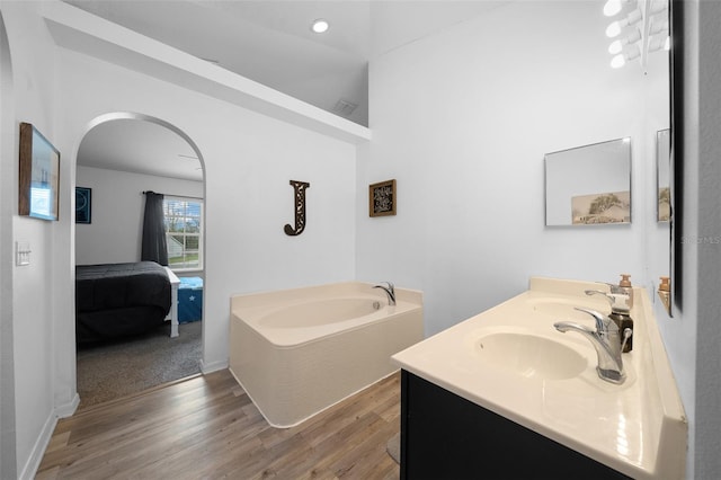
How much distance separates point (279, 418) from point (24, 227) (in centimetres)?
154

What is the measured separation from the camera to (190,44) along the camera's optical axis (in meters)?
2.30

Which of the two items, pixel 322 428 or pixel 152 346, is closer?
pixel 322 428

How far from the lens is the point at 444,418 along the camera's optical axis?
0.75 meters

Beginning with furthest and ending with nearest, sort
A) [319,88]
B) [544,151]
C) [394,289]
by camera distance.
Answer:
[319,88], [394,289], [544,151]

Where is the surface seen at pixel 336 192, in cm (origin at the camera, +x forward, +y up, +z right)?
(299, 54, -27)

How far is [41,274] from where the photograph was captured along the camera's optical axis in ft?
4.56

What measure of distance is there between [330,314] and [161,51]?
243cm

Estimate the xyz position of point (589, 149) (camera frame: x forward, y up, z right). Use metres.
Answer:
(1.66, 0.56, 1.42)

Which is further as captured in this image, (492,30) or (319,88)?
(319,88)

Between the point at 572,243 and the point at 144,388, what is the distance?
3.14 m

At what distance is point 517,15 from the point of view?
1952mm

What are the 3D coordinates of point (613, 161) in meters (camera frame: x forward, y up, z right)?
(1.58, 0.46, 1.50)

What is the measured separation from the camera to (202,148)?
6.98 ft

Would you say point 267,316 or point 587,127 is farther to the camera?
point 267,316

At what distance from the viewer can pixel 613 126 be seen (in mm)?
1588

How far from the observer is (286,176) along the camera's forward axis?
2627 mm

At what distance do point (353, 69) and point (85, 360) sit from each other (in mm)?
3839

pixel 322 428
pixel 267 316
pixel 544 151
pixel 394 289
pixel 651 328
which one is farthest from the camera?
pixel 394 289

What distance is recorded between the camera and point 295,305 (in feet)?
8.11

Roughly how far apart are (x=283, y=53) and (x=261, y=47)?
195mm

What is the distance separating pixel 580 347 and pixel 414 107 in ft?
7.51

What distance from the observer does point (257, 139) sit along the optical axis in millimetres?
2432
